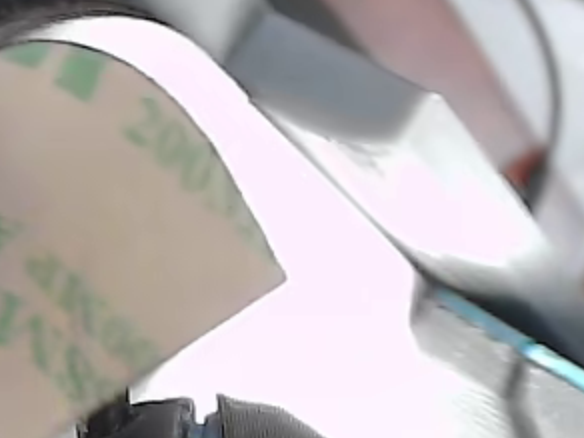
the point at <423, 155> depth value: 12cm
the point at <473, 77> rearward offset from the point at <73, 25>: 69cm
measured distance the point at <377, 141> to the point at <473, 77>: 69cm
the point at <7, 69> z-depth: 10cm
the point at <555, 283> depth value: 15cm
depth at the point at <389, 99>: 12cm
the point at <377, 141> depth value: 12cm
